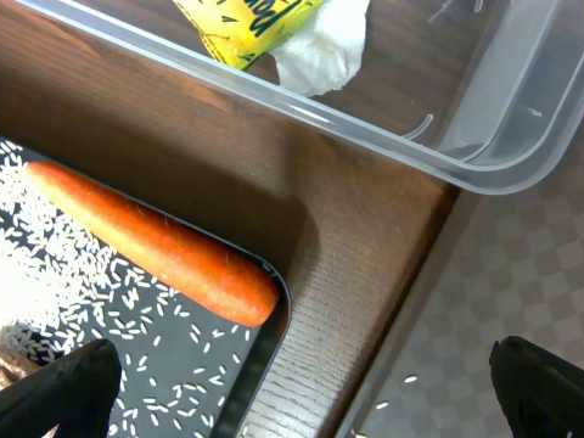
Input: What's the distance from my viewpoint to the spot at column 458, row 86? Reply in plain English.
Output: The spot at column 458, row 86 appears at a camera distance of 0.194 meters.
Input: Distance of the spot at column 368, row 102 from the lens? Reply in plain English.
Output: In camera coordinates, the spot at column 368, row 102 has a depth of 0.199 meters.
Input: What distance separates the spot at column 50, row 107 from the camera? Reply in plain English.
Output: The range from the camera to the spot at column 50, row 107 is 0.212 meters.
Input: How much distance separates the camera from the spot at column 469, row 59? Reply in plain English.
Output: The spot at column 469, row 59 has a depth from the camera of 0.192 meters.
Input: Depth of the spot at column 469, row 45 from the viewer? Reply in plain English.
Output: In this image, the depth of the spot at column 469, row 45 is roughly 0.192 meters.
